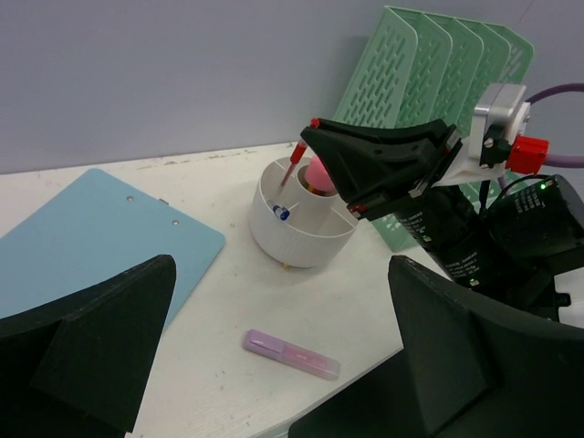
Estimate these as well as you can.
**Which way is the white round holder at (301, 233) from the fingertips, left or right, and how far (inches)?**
About 0.6 in to the right.

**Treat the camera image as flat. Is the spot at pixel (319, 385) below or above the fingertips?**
The spot at pixel (319, 385) appears below the fingertips in the camera image.

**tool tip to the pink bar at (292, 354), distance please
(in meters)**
Around 0.301 m to the pink bar at (292, 354).

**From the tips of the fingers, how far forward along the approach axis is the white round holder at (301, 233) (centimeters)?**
18.1 cm from the fingertips.

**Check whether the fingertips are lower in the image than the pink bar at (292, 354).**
No.

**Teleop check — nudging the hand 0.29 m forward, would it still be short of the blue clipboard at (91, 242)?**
No

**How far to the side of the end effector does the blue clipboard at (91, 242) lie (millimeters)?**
Maybe 243 mm to the left.

